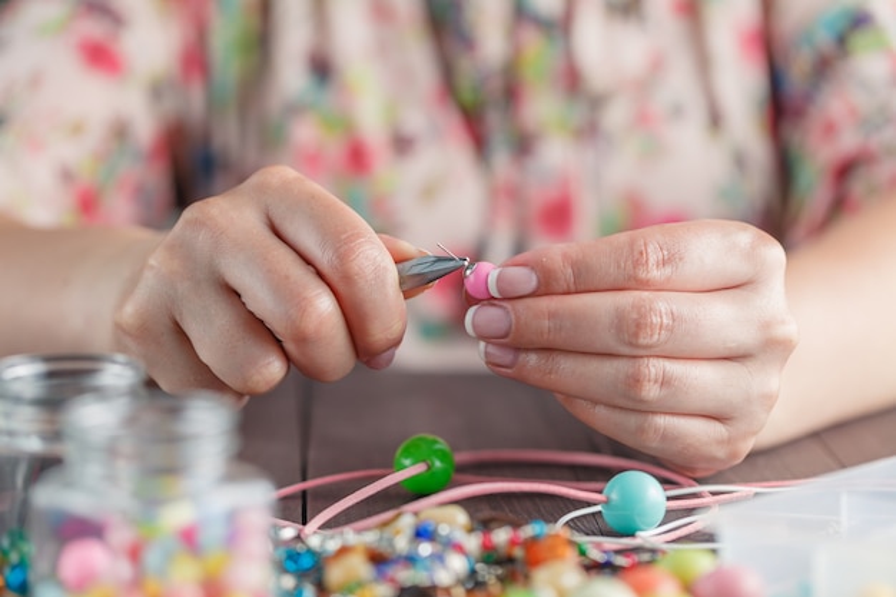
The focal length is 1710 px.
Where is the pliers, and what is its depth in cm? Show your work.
Location: (428, 269)
Edges: (398, 278), (468, 259)
Span in pixels = √((468 - 398)² + (278 - 259)²) = 73 px
Physical span ≈ 2.1 cm
Distance = focal length · physical span / span in pixels = 1710 · 2.1 / 73 = 49.2 cm
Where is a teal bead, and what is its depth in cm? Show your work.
Location: (633, 503)
Edges: (611, 527), (654, 477)
Span in pixels = √((654 - 611)² + (527 - 477)²) = 66 px
Physical span ≈ 1.8 cm
Distance = focal length · physical span / span in pixels = 1710 · 1.8 / 66 = 46.6 cm
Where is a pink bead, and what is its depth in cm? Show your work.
Location: (83, 564)
Edges: (59, 579), (109, 550)
Span in pixels = √((109 - 59)² + (579 - 550)²) = 58 px
Physical span ≈ 1.3 cm
Distance = focal length · physical span / span in pixels = 1710 · 1.3 / 58 = 38.3 cm
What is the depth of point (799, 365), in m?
0.575
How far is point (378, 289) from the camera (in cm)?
47.5
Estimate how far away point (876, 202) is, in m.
0.639
